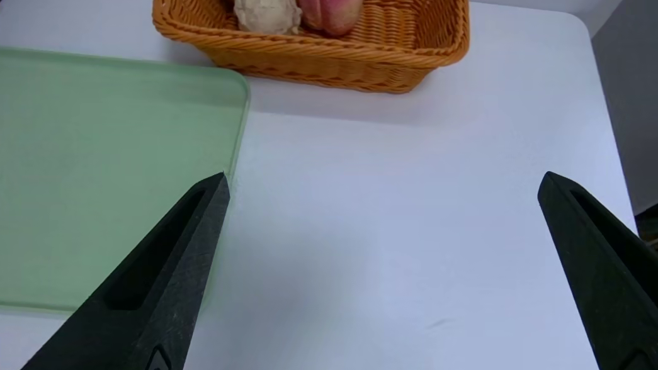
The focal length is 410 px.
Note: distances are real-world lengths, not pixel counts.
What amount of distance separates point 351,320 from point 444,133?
0.220 m

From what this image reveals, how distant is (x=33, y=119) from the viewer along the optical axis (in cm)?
42.5

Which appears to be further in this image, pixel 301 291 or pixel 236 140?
pixel 236 140

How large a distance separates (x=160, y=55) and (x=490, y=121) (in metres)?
0.373

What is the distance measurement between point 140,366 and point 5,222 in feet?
1.313

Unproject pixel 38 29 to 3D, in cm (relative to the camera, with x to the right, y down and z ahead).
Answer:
(-32.8, -17.6, 48.1)

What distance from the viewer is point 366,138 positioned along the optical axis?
1.406ft

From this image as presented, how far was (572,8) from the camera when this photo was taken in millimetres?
527

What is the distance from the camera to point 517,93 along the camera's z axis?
0.463m

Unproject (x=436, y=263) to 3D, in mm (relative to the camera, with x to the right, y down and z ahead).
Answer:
(98, 72, 366)

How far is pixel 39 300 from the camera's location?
13.50 inches

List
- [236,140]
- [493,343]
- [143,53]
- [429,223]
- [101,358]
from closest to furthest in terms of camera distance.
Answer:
1. [101,358]
2. [493,343]
3. [429,223]
4. [236,140]
5. [143,53]

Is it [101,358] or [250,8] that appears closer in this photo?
[101,358]

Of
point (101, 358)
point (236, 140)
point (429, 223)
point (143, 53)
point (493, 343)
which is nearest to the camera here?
point (101, 358)

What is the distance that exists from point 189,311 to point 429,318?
0.292m

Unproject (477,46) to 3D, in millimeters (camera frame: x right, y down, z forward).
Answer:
(181, -169, 497)

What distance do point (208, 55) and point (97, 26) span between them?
0.526ft

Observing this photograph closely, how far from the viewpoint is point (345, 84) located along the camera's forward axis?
44.9 centimetres

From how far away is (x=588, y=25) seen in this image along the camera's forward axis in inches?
21.56

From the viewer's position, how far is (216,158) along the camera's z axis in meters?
0.411

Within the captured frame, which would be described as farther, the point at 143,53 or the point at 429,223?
the point at 143,53

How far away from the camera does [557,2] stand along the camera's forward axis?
1.710 ft

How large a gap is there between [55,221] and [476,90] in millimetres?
447
